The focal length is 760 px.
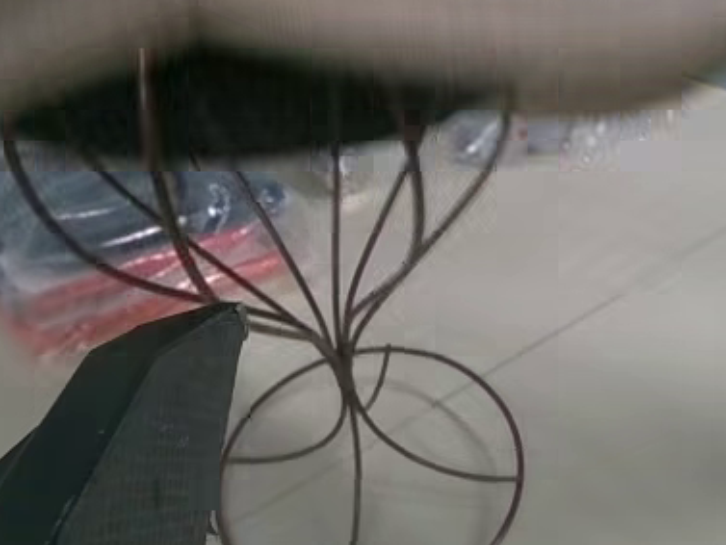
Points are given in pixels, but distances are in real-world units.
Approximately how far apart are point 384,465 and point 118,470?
34.2 centimetres

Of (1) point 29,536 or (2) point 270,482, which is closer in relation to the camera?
(1) point 29,536

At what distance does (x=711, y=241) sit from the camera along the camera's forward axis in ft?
1.78

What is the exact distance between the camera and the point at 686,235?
552mm

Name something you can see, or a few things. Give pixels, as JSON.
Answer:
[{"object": "dark wire hat stand", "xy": [370, 478]}]

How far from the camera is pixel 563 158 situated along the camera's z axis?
66.0 cm

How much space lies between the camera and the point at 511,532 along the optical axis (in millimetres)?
354

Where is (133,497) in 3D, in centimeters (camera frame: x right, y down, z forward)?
(-2.0, 2.0, 7.0)

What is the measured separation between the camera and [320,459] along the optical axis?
40.4 cm

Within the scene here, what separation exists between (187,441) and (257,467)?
0.33 metres

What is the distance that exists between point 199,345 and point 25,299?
0.45 metres

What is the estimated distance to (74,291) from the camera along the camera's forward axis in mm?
503

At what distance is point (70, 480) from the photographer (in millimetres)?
63

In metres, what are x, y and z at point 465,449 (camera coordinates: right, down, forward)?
(0.054, 0.094, 0.400)

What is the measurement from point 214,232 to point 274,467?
20.9 centimetres

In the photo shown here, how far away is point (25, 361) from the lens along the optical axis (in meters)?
0.50
